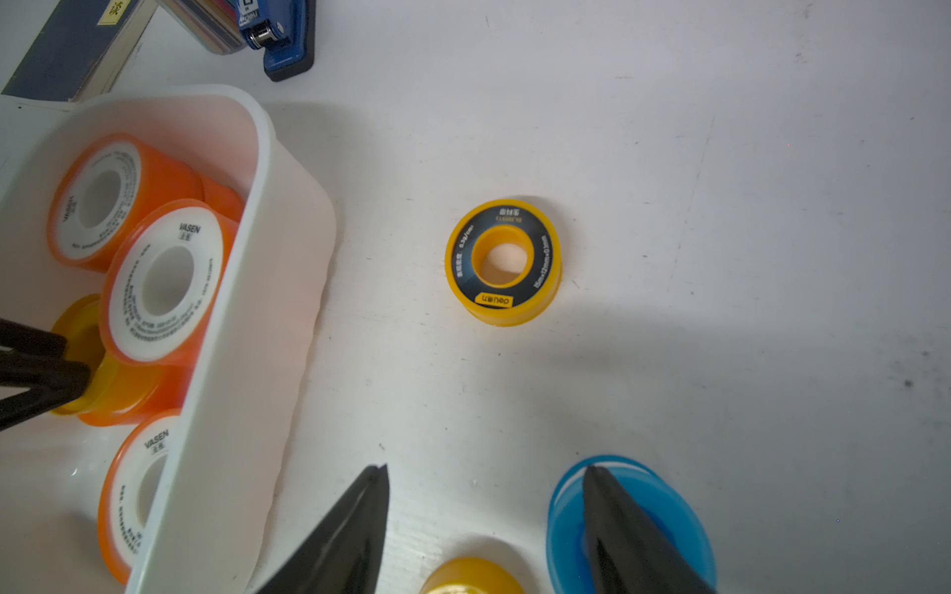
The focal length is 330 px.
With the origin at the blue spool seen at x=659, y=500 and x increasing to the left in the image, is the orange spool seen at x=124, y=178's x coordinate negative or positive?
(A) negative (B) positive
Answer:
(B)
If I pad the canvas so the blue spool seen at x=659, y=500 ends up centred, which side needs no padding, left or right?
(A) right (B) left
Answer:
(B)
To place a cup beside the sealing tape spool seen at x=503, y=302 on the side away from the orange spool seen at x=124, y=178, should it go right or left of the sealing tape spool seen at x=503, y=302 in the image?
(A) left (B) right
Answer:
(B)
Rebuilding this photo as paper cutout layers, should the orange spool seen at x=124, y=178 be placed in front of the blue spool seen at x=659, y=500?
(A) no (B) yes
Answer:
(A)
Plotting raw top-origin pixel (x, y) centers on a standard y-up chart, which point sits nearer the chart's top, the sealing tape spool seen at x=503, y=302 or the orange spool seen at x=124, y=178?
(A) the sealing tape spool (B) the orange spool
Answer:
(A)
